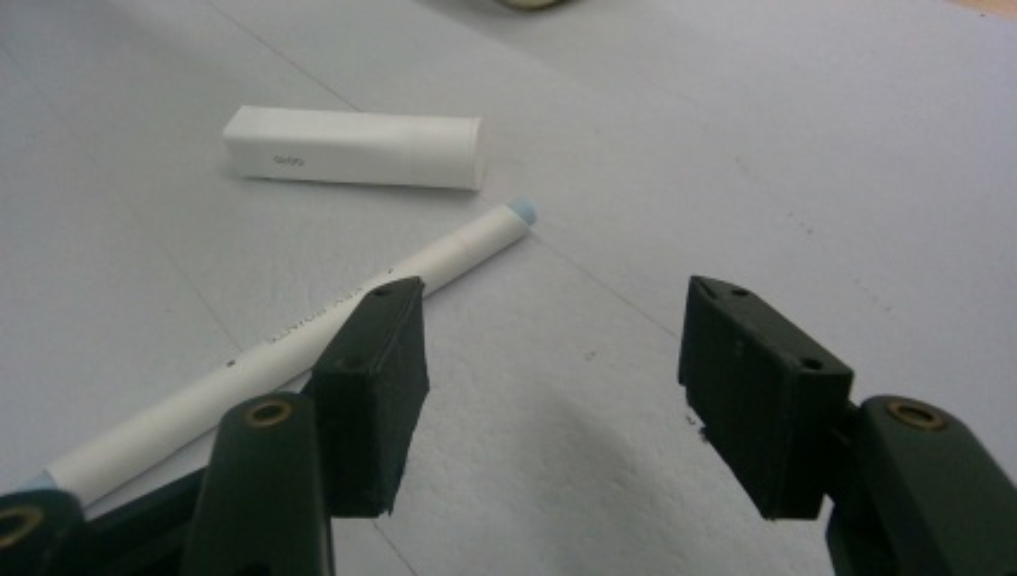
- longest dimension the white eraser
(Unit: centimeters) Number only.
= 8.7
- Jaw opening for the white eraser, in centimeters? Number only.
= 2.3
